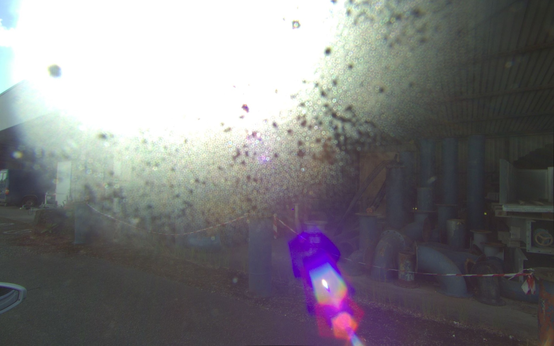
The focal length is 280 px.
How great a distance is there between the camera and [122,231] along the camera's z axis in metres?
7.23

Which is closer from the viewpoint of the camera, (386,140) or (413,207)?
(413,207)

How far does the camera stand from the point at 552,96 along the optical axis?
9.96 meters

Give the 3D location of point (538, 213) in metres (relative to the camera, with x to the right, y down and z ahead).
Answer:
(3.31, 0.43, 3.60)

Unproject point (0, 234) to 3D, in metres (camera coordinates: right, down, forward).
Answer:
(-7.91, 1.54, 8.08)

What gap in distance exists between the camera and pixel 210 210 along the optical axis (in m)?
7.45

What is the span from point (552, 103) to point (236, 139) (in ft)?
51.9

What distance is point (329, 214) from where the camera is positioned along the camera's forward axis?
10765mm

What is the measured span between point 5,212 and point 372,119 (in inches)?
728

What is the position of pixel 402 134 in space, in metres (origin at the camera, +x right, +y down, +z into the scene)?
(6.91, -2.34, 15.71)

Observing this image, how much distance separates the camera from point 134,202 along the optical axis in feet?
27.6

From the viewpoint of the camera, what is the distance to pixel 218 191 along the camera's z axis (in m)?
11.1

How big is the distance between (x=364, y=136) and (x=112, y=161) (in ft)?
42.7

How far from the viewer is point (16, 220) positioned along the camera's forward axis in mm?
11281

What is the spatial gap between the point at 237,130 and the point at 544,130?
1544 centimetres

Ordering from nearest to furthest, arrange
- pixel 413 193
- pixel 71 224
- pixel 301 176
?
pixel 413 193 < pixel 71 224 < pixel 301 176

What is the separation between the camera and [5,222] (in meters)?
10.6

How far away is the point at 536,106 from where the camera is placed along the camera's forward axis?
10.9 m

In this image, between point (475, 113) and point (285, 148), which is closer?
point (475, 113)

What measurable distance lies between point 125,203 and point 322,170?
13.9 metres

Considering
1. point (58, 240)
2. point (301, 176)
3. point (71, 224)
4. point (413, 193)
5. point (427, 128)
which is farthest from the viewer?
point (301, 176)

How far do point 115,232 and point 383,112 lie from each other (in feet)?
36.8

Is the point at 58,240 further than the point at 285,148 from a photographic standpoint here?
No
